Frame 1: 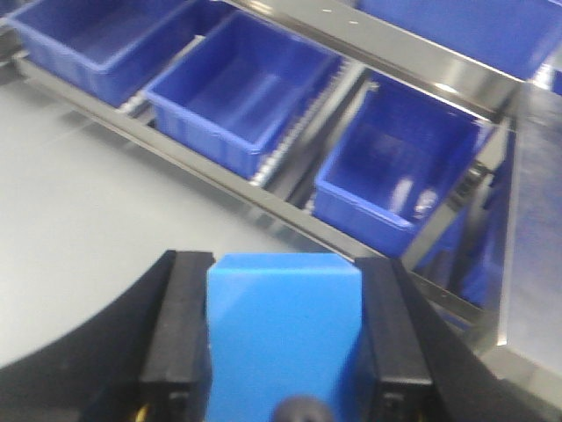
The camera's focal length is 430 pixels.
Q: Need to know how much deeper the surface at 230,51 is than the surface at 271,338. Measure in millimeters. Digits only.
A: 1132
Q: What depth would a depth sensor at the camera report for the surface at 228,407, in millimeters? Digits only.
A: 96
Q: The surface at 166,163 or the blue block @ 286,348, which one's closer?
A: blue block @ 286,348
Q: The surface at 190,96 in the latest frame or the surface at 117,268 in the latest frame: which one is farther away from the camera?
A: surface at 190,96 in the latest frame
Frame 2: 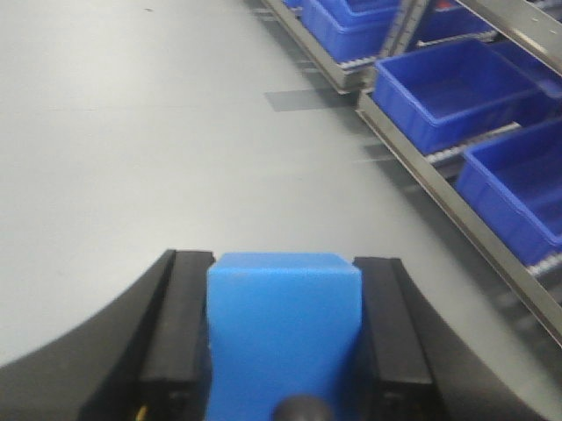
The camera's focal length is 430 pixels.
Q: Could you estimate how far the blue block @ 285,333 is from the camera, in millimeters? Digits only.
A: 102
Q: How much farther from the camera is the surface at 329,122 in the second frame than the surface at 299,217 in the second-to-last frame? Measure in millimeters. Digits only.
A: 864
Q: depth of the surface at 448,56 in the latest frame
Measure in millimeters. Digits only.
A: 1536
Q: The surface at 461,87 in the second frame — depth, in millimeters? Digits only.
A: 1688
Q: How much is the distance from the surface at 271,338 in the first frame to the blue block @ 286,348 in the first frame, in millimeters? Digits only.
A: 4
